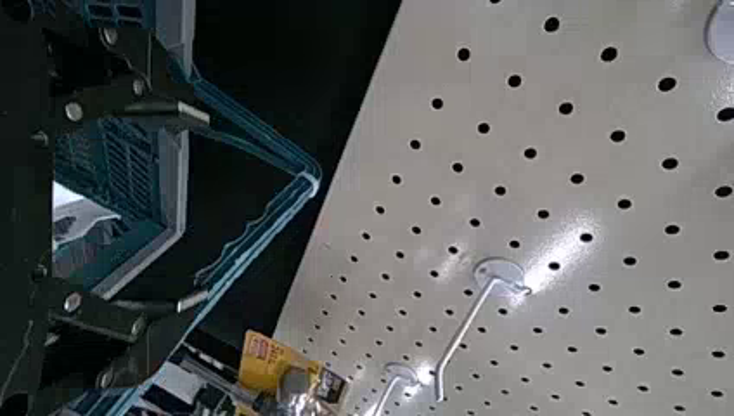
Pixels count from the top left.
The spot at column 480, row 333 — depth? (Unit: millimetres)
323mm
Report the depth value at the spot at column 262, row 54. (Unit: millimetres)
286mm
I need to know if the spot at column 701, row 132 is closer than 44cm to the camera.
Yes
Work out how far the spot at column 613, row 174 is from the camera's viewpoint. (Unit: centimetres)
21.2cm
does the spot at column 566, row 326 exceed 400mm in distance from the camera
No
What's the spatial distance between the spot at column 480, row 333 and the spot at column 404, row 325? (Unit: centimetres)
7.0cm
